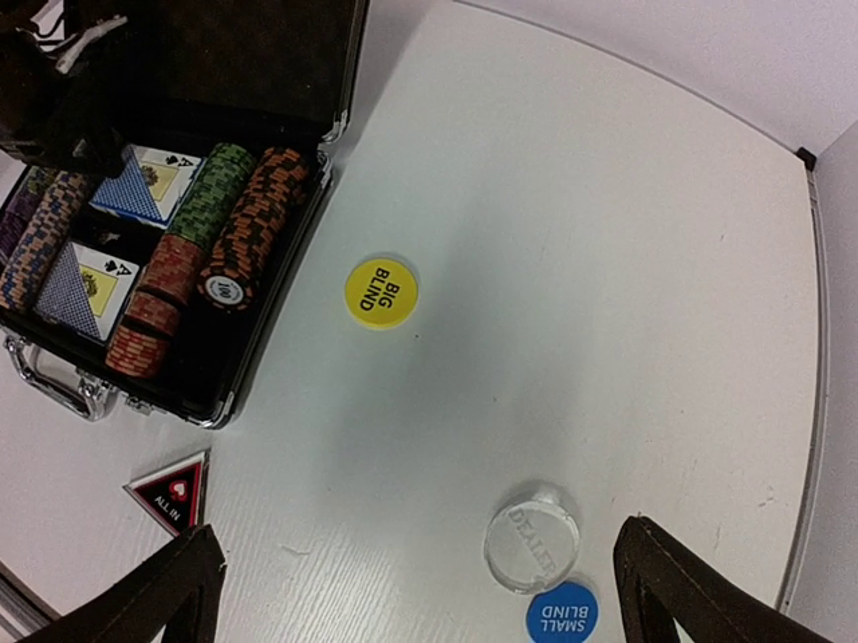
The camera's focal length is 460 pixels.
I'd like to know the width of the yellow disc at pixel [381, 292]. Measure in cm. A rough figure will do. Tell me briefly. The breadth of the yellow disc at pixel [381, 292] is about 5 centimetres.
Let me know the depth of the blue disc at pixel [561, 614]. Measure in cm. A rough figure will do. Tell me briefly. Looking through the camera, the blue disc at pixel [561, 614] is about 25 centimetres away.
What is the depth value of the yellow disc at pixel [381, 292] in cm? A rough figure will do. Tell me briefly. Measured from the camera, the yellow disc at pixel [381, 292] is 32 centimetres away.
